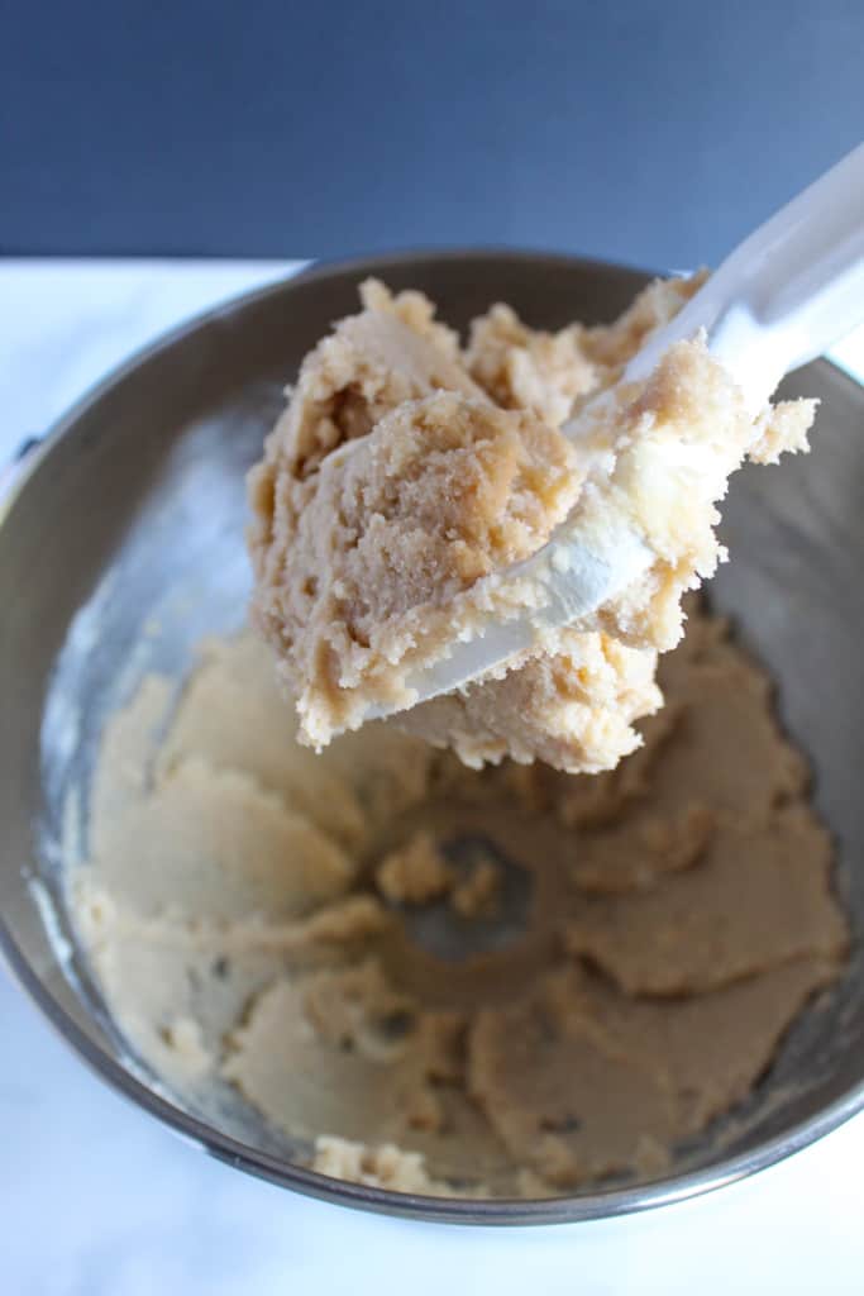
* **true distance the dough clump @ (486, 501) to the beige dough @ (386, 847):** 15.7 centimeters
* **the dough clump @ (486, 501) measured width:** 9.0 centimeters
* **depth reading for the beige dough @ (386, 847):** 46.0 centimeters
